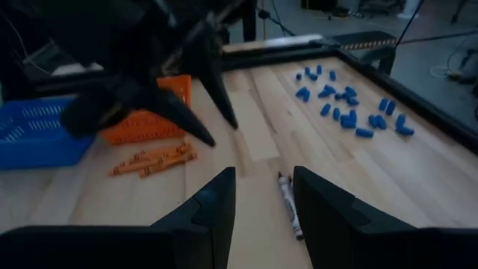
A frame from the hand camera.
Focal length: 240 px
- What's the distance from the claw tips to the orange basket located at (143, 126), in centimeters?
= 30.5
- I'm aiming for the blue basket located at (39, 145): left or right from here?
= left
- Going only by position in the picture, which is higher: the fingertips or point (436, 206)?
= the fingertips
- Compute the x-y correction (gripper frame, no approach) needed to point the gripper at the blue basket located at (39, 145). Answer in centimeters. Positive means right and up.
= -27.9, -6.9
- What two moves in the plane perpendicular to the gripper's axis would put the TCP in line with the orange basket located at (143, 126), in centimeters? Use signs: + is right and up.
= -15.8, -6.1
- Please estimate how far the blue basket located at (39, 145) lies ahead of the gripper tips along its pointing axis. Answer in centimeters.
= 19.9
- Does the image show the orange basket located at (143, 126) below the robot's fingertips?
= no
